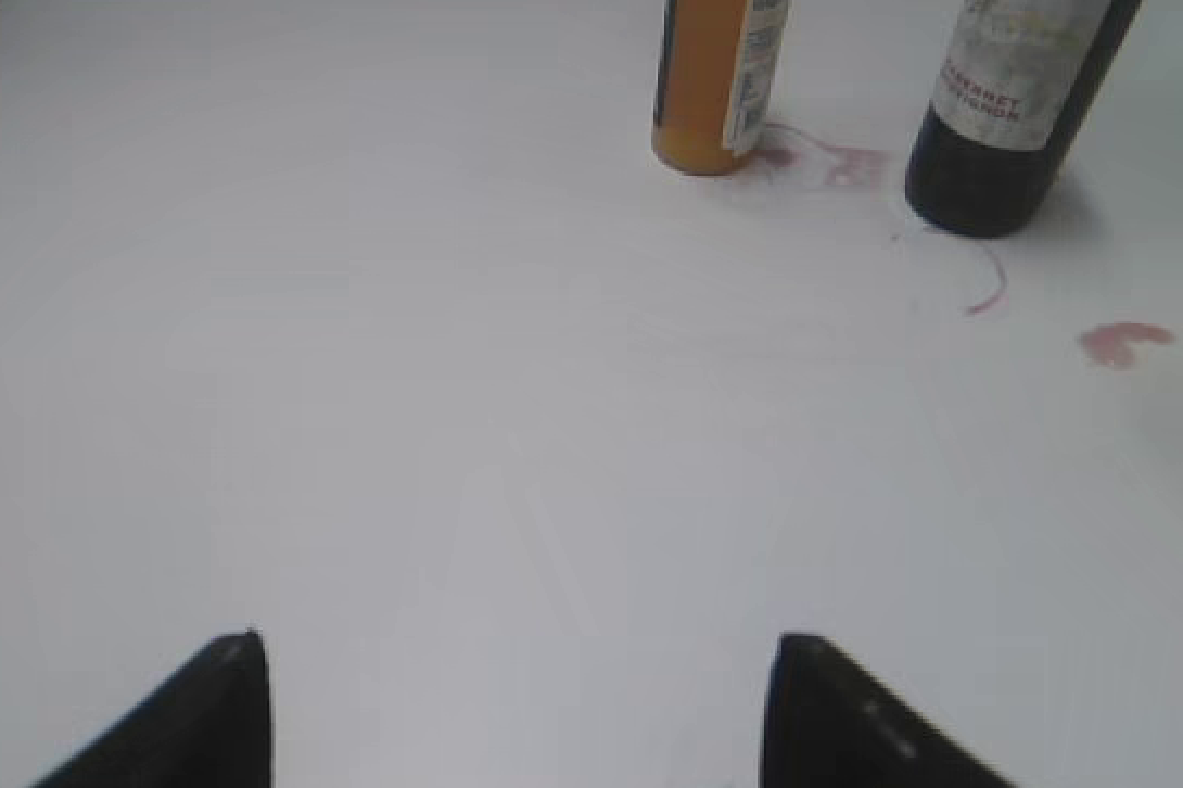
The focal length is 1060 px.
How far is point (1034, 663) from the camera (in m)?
0.344
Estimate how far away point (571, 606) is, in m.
0.362
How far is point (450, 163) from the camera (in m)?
0.513
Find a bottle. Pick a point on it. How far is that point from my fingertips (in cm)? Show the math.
Where the fingertips would meet: pixel (514, 718), depth ≈ 12.0 cm
Bottle: pixel (1049, 7), depth ≈ 38.4 cm
Forward = object depth − fingertip depth = 38.4 − 12.0 = 26.4 cm
Right of the fingertips ≈ 19.6 cm
Down from the fingertips ≈ -18.3 cm
Distance = √(forward² + right² + down²) = √(26.4² + 19.6² + (-18.3)²) = 37.6 cm
